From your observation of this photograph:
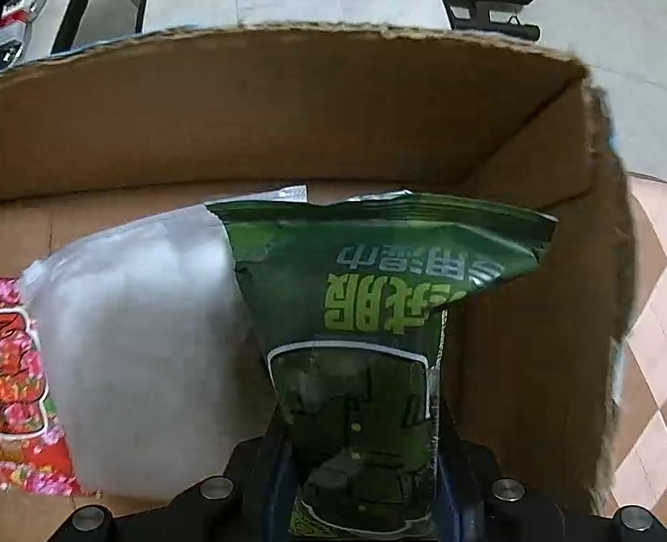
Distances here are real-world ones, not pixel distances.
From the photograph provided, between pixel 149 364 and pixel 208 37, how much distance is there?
0.107 meters

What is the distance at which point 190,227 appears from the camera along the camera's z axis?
143mm

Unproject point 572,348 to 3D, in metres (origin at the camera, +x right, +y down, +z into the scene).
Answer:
(0.056, 0.018, 0.089)

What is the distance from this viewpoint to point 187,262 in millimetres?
139

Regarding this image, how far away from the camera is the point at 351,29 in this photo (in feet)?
0.254

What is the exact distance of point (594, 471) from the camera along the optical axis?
7.5 cm

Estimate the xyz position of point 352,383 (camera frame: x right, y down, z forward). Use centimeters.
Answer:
(0.4, 2.3, 8.8)

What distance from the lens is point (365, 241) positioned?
8.4 centimetres

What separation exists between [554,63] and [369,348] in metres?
0.073

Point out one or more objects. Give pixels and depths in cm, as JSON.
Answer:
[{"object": "green bag", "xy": [364, 351], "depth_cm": 8.5}, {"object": "box", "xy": [222, 97], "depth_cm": 10.5}]

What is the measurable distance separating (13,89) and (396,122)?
111 mm

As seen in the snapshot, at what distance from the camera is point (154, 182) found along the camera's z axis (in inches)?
6.81

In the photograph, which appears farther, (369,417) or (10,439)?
(10,439)

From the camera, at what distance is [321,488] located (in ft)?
0.317

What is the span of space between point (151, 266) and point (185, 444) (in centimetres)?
6.5

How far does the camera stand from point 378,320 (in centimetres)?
8.4

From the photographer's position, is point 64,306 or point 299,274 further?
point 64,306
